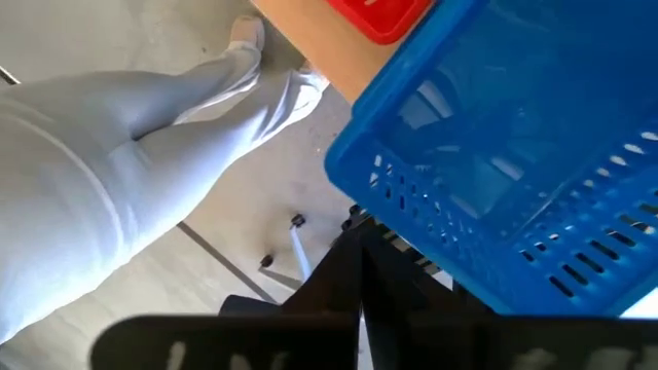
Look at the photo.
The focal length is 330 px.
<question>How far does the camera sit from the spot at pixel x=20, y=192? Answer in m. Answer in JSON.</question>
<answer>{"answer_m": 0.39}</answer>
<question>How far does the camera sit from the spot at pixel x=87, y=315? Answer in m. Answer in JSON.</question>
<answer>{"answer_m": 2.40}</answer>
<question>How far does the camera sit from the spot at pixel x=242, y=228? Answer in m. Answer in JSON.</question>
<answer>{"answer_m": 1.65}</answer>
